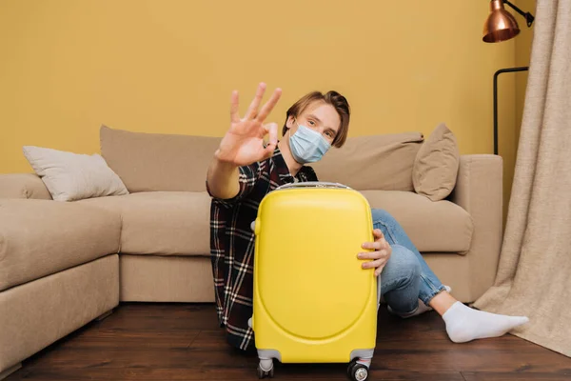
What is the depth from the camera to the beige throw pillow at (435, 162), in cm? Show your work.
Edges: (444, 123), (431, 200)
True span parallel to the image plane ≈ 33.9 cm
Span in pixels = sqrt((444 - 431)^2 + (200 - 123)^2) = 78 px
Focal length ≈ 440 px
Depth = focal length * true span / span in pixels = 440 * 33.9 / 78 = 191.2 cm
